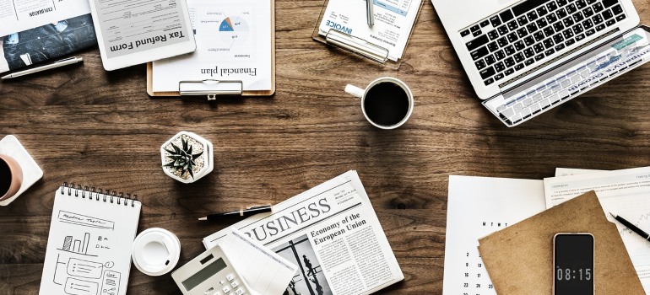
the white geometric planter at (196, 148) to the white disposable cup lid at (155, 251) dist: 0.7 ft.
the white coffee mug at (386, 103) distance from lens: 5.3 ft.
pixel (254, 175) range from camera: 5.4 ft.
